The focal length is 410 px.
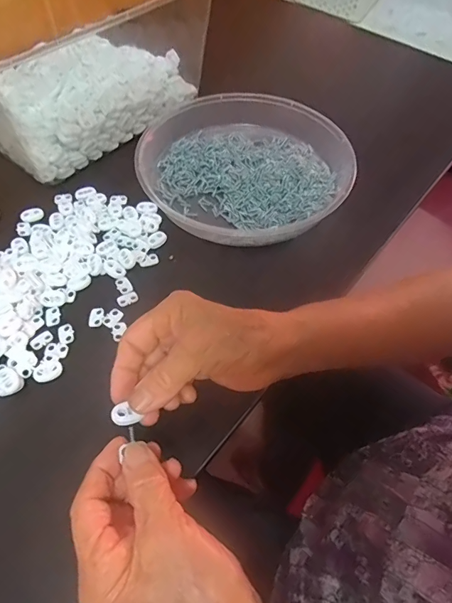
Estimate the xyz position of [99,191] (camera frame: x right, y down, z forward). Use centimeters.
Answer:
(-14.1, -12.2, 45.2)

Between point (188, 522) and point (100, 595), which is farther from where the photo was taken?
point (188, 522)

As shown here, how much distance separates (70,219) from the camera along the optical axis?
1.386ft

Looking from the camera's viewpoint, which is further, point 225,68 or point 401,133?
point 225,68

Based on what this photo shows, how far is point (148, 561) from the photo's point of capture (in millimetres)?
200

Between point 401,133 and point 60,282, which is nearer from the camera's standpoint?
point 60,282

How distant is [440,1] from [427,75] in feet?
1.938

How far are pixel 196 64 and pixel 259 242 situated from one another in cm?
30.0

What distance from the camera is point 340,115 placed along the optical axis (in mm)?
846

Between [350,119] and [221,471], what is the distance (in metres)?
0.811

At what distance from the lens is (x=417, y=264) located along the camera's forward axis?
1.477 metres

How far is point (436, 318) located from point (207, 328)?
0.568 ft

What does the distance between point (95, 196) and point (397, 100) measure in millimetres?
601

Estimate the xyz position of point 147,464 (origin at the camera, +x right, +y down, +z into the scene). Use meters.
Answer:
(-0.046, 0.096, 0.239)

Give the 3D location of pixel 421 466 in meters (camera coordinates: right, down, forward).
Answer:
(0.160, 0.135, 0.332)

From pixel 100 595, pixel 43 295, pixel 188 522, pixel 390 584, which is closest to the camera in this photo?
pixel 100 595

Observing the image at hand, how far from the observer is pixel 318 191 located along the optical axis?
45.0cm

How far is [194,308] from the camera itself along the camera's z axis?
266 millimetres

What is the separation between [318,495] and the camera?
0.409 metres

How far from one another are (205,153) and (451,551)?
0.438 metres

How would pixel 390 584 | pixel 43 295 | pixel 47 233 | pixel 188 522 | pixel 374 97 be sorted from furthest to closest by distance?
pixel 374 97
pixel 47 233
pixel 43 295
pixel 390 584
pixel 188 522

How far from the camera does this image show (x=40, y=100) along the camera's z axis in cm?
46.8

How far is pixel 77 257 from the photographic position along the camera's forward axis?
1.283ft
